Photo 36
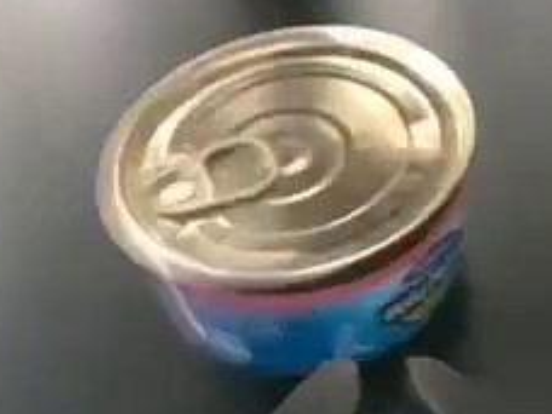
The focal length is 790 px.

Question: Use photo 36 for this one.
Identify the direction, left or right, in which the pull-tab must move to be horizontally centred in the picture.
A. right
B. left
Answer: A

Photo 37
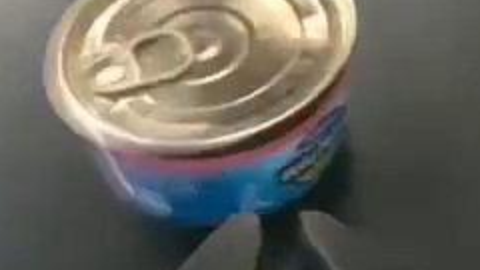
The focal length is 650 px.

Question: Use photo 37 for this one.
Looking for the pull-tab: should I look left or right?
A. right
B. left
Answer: B

